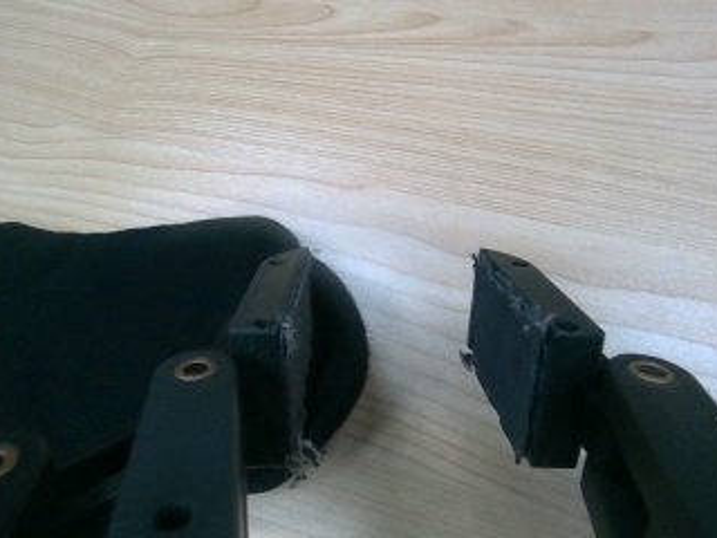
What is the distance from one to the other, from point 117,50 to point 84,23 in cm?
3.8

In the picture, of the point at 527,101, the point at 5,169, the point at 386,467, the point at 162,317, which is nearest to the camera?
the point at 386,467

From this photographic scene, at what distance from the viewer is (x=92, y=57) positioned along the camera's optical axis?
24.3 cm

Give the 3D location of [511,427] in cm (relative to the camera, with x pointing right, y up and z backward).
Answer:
(2.6, -2.7, -8.5)

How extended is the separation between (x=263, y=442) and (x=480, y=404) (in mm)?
80

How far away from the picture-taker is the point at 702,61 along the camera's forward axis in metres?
0.186

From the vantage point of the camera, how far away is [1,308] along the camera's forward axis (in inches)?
6.91

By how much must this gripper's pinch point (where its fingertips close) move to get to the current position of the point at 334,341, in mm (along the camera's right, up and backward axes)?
(-12, -12, -22)

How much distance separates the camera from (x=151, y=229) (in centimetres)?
18.3

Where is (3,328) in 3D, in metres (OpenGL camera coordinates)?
(-0.130, -0.022, -0.172)

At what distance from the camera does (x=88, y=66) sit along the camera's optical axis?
240 mm

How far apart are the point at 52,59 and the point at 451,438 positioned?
0.267 metres

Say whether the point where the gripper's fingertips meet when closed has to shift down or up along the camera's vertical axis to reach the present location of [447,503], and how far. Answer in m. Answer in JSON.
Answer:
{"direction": "down", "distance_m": 0.054}

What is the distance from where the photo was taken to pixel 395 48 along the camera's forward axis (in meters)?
0.214

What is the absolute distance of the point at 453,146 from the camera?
7.26 inches

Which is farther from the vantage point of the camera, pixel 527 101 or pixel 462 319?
pixel 527 101

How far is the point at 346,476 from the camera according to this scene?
0.137 meters

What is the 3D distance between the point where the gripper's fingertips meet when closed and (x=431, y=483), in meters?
0.056

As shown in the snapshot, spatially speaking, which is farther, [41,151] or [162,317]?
[41,151]

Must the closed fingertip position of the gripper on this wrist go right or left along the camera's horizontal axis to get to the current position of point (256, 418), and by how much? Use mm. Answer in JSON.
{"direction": "left", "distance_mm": 22}

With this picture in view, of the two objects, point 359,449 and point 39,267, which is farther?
point 39,267

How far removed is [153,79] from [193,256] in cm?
11.0

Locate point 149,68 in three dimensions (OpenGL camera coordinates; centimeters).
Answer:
(-10.2, 9.8, -23.3)

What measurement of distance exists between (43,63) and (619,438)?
0.978 ft

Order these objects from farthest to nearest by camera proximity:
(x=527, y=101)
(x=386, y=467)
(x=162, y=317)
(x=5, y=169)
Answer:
1. (x=5, y=169)
2. (x=527, y=101)
3. (x=162, y=317)
4. (x=386, y=467)

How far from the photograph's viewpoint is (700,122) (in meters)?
0.174

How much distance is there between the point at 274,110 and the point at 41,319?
0.122 m
